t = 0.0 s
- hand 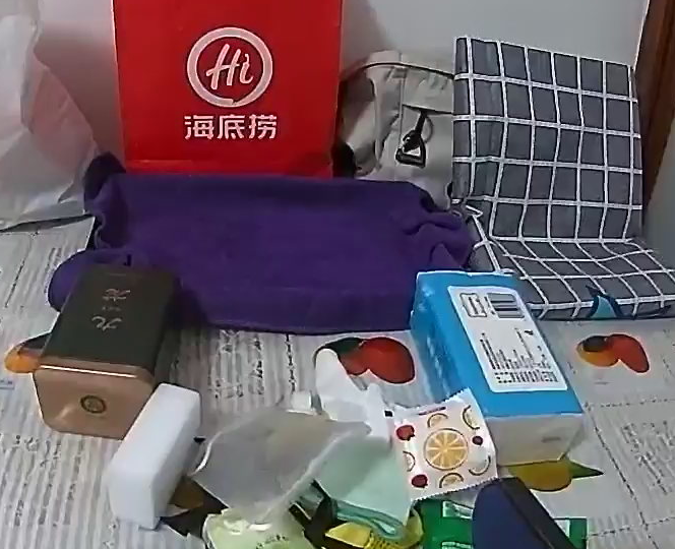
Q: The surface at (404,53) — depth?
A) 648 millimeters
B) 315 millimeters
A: A
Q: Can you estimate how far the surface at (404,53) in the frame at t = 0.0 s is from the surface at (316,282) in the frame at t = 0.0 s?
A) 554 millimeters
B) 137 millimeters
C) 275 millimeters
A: C
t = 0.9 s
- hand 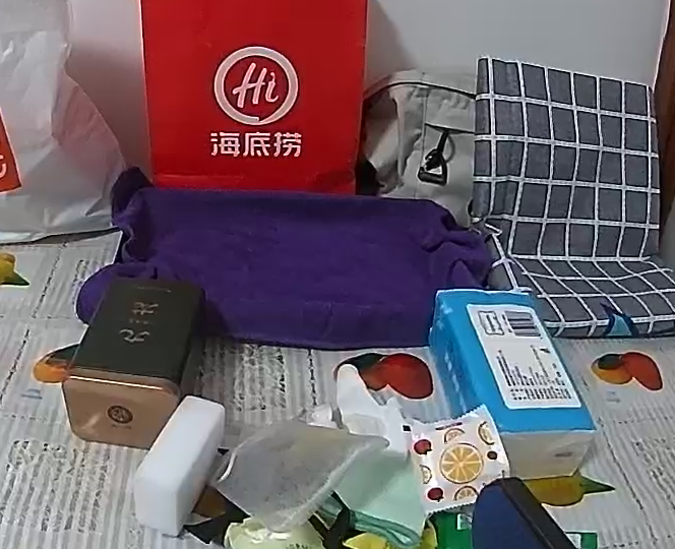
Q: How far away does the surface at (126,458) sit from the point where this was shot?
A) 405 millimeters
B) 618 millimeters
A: A
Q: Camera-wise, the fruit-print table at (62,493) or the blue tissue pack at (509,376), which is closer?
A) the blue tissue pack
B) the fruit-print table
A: B
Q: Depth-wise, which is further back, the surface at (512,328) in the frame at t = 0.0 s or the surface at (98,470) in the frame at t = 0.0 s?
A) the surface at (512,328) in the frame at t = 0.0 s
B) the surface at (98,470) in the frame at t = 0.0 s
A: A
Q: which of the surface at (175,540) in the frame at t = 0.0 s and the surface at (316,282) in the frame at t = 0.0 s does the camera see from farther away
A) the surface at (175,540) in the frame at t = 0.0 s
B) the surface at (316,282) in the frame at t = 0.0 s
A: B
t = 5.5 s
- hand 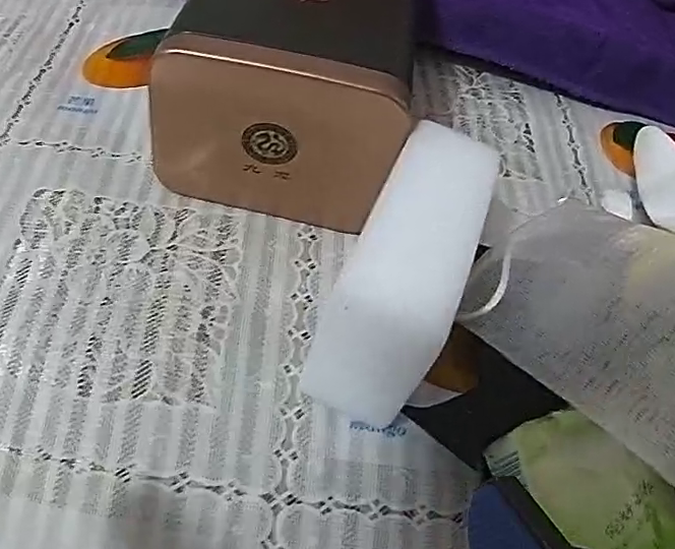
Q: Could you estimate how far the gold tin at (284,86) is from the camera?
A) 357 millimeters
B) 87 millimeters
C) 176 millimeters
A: C
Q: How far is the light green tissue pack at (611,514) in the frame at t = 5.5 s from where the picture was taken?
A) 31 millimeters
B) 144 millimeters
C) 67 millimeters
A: B
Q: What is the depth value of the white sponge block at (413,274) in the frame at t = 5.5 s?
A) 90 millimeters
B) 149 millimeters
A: B
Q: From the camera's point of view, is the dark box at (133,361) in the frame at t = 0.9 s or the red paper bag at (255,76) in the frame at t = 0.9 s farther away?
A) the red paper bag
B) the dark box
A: A
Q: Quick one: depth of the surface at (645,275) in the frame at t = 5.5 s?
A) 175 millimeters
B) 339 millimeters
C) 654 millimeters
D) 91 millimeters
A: A
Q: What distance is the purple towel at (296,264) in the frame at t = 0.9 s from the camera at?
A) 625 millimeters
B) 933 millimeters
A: A
